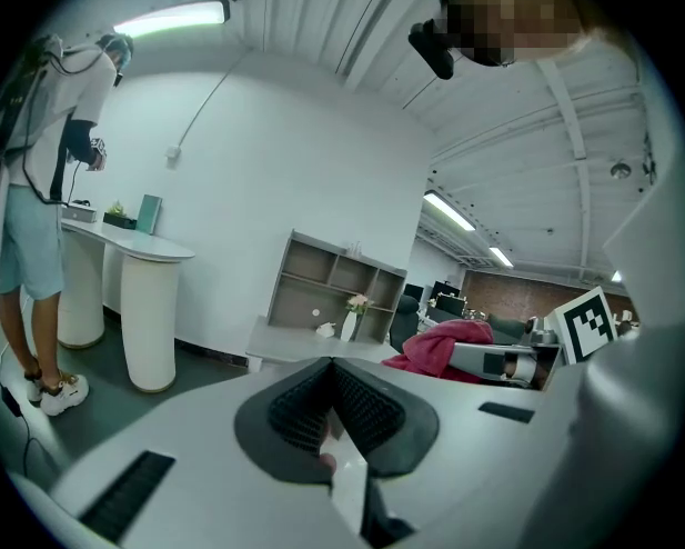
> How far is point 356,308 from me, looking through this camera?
Roughly 108.3 centimetres from the viewpoint.
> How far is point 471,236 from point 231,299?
About 502.1 centimetres apart.
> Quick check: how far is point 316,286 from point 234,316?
It's about 60.0 centimetres.
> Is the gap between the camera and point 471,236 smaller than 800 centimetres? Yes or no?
yes
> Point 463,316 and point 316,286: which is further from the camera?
It's point 463,316.
